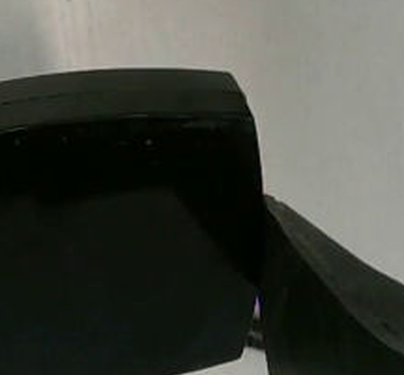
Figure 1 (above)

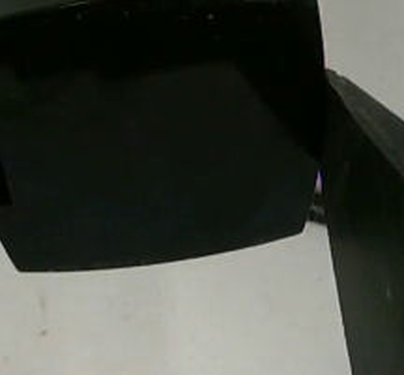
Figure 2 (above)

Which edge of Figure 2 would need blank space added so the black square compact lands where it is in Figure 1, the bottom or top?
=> top
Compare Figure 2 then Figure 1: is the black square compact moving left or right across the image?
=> left
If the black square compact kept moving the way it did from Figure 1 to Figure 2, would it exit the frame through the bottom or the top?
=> the top
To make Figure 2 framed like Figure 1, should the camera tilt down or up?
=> up
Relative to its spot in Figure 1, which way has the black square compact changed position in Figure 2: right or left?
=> right
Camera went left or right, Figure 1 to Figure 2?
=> left
